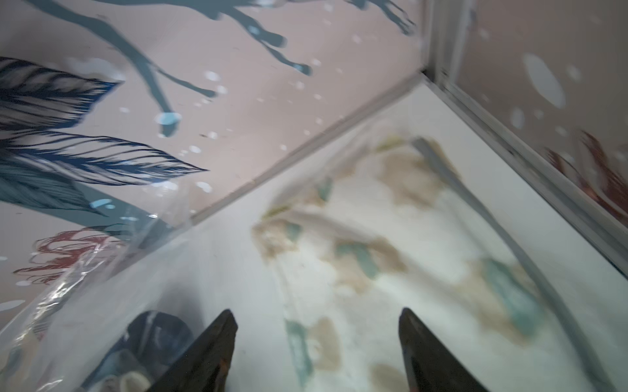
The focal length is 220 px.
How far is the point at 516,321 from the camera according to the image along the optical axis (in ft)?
0.554

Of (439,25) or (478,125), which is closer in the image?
(478,125)

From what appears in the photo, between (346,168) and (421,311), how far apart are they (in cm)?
15.2

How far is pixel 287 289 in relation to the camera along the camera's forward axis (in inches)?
9.69

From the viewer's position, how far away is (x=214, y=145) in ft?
1.218

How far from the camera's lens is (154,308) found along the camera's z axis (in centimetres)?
36.0

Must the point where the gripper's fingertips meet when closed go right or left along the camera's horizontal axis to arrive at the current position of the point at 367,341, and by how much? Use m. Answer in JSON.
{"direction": "right", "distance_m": 0.048}

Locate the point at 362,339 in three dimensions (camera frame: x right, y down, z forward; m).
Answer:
(0.044, 0.125, 0.202)

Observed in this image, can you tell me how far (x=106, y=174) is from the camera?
0.341 metres

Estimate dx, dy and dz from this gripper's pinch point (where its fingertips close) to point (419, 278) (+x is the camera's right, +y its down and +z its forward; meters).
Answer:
(0.096, 0.022, 0.107)

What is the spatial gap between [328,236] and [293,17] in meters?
0.263

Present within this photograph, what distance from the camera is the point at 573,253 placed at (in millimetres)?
223

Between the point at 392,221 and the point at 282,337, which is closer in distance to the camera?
the point at 392,221

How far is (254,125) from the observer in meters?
0.371

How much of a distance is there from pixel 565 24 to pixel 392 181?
23.3 centimetres

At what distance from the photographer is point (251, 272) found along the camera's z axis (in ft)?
1.075

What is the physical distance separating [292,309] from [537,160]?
1.122 feet

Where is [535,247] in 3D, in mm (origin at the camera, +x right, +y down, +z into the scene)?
(236, 54, 234)

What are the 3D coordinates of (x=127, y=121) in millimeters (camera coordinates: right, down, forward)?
(-254, -92, 296)

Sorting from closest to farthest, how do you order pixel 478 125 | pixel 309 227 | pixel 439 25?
pixel 309 227, pixel 478 125, pixel 439 25

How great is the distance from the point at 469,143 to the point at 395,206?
0.547 feet

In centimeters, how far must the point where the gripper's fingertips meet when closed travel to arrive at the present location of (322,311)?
14.6

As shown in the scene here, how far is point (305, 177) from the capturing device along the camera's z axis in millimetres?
365

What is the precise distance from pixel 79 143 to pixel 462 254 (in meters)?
0.470

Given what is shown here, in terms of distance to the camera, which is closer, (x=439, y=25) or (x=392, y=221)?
(x=392, y=221)

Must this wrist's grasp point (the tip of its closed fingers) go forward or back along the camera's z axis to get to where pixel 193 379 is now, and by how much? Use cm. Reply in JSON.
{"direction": "back", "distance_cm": 3.1}

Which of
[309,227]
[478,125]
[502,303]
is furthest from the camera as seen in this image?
[478,125]
